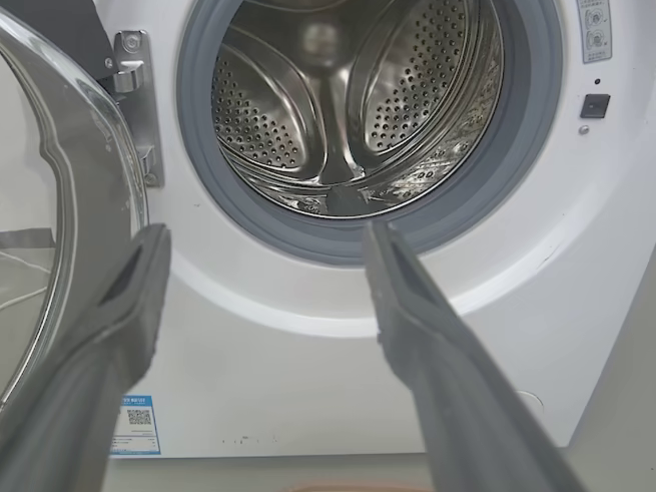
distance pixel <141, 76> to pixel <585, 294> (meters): 0.493
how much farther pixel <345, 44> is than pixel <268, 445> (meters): 0.130
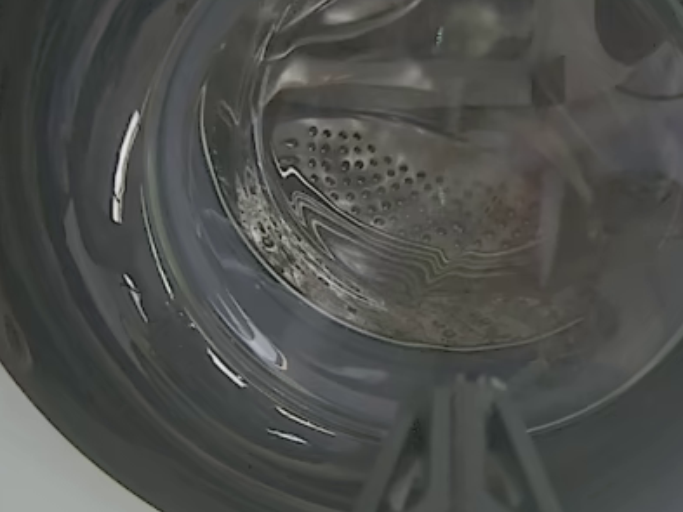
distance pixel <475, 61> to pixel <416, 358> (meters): 0.191
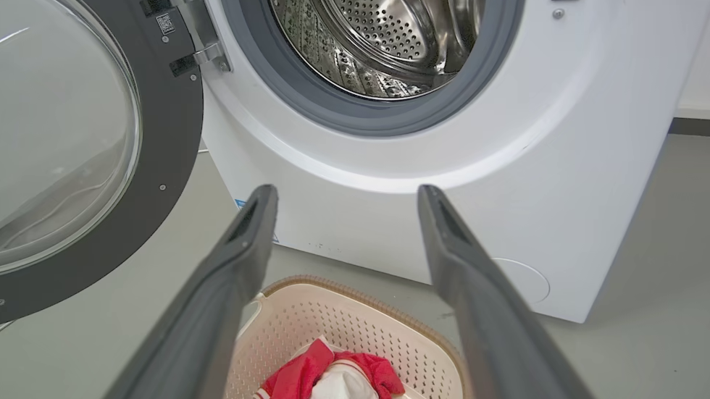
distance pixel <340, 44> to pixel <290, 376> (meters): 0.621
